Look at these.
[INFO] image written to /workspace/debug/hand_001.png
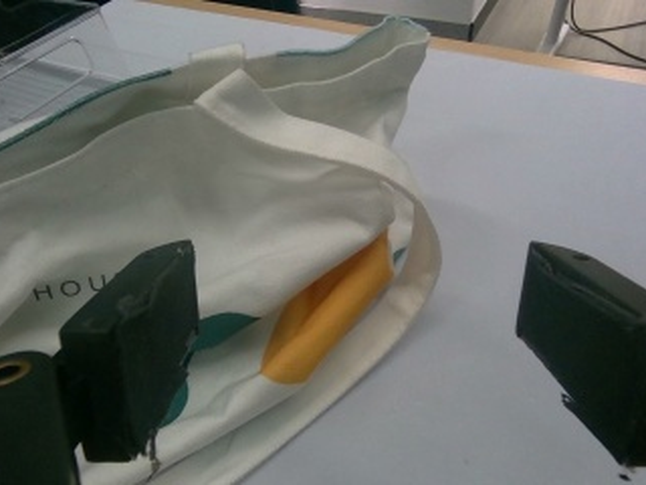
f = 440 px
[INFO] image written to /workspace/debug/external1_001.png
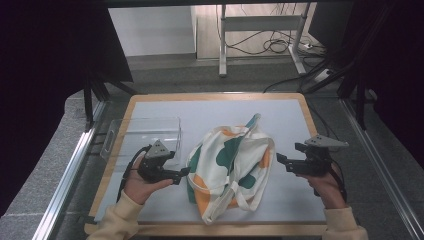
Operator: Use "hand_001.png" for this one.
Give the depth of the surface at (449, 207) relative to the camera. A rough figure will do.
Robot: about 28 cm
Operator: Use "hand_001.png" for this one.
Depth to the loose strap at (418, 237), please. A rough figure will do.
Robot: about 21 cm
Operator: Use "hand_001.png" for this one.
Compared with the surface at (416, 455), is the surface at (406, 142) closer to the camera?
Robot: no
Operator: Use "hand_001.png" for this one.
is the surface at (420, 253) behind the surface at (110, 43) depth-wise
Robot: no
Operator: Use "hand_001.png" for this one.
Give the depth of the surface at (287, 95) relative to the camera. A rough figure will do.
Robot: about 20 cm
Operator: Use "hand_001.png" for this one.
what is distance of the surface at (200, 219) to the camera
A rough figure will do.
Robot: about 21 cm
